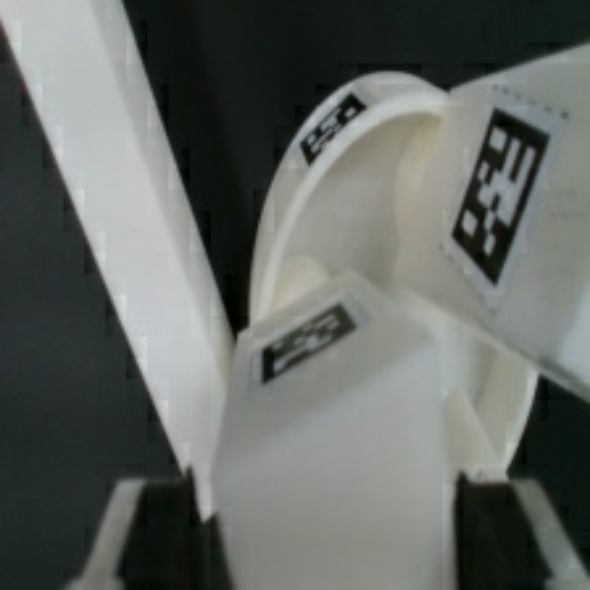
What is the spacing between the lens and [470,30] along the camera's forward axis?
0.148m

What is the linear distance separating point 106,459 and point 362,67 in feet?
0.426

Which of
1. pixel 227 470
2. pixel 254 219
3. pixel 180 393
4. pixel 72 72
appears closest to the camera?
pixel 227 470

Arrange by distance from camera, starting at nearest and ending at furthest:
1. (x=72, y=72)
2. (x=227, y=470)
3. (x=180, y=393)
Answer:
1. (x=227, y=470)
2. (x=72, y=72)
3. (x=180, y=393)

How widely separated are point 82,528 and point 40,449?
0.084ft

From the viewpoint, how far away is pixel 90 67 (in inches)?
4.19

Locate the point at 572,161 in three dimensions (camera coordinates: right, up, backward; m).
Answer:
(0.049, 0.013, -0.075)

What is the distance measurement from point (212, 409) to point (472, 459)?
0.259ft

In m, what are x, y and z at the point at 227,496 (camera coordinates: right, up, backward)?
(-0.011, -0.018, -0.063)

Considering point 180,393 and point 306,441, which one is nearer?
point 306,441

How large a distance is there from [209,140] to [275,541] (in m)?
0.098

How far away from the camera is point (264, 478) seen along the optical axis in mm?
64

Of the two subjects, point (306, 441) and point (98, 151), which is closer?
point (306, 441)

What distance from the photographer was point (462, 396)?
0.130m

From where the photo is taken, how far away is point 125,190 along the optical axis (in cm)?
11.5

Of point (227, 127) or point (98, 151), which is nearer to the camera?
point (98, 151)

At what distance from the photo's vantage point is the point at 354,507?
68 mm

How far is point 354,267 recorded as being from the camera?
15.4cm

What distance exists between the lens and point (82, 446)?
164 mm

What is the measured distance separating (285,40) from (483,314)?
85mm

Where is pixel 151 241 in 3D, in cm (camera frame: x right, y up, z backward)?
(-4.2, 0.8, -11.9)

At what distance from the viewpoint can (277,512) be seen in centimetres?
6.5
